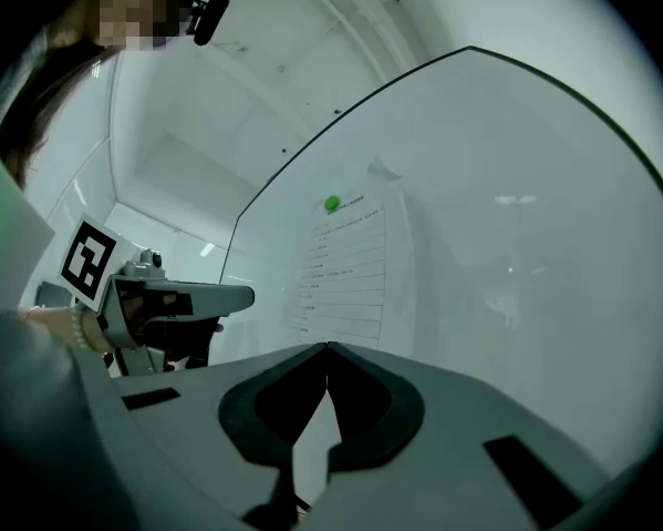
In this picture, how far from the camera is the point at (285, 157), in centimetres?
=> The point at (285, 157) has a depth from the camera of 255.6cm.
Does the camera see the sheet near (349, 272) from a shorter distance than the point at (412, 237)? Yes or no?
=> no
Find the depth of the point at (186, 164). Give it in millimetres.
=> The range from the camera to the point at (186, 164) is 2177mm.
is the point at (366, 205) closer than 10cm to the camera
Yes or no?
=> no
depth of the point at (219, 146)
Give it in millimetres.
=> The point at (219, 146) is at a depth of 2233mm.
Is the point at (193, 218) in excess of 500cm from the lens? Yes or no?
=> no
